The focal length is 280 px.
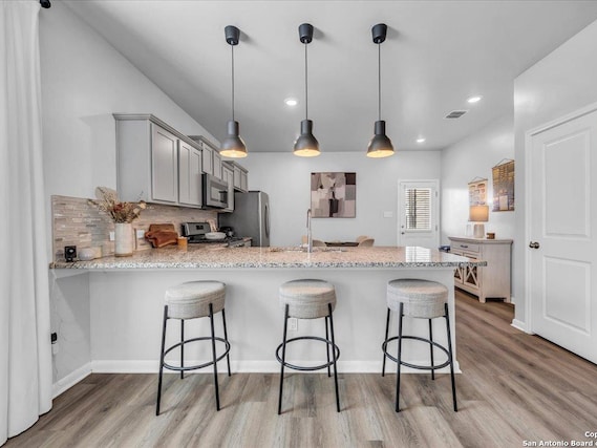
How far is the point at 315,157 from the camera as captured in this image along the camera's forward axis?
19.3 ft

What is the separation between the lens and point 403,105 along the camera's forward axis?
3586mm

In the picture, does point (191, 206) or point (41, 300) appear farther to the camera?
point (191, 206)

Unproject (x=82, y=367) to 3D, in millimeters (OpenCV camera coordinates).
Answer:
(-1589, 1061, 2120)

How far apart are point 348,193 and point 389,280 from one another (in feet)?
13.1

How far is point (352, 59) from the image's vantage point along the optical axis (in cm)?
255

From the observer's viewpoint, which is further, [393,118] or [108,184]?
[393,118]

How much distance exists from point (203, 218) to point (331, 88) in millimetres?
2703

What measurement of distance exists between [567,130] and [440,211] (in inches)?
143

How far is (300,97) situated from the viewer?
333 centimetres

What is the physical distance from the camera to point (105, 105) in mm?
2363

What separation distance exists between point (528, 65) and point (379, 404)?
3.35 m

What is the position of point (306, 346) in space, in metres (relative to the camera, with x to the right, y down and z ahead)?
(0.07, 0.94, 2.14)

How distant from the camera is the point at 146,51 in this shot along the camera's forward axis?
249 centimetres

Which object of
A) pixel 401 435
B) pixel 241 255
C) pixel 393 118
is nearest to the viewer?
pixel 401 435

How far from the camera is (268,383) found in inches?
78.9

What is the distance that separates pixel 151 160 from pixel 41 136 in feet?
2.65

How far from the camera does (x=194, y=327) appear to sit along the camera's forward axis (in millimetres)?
2158

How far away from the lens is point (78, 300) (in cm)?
210

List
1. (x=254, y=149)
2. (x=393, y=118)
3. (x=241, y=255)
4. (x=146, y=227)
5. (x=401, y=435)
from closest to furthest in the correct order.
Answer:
(x=401, y=435), (x=241, y=255), (x=146, y=227), (x=393, y=118), (x=254, y=149)

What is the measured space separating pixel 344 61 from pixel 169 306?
251 cm

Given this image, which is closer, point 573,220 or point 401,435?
point 401,435

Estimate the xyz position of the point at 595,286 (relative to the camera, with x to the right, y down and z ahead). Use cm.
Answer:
(235, 50, 212)
